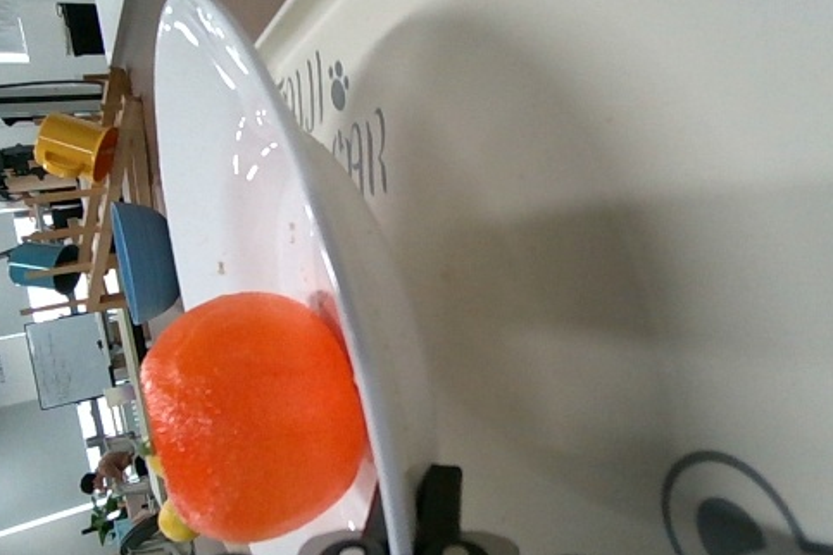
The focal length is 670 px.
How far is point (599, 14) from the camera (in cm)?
13.9
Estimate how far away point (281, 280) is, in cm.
24.1
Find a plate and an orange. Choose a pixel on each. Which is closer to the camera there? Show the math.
Plate: at (266, 214), depth: about 23.7 cm
Orange: at (250, 395), depth: about 17.3 cm
Compare the depths: 17.3 < 23.7
Closer: orange
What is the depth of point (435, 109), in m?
0.201
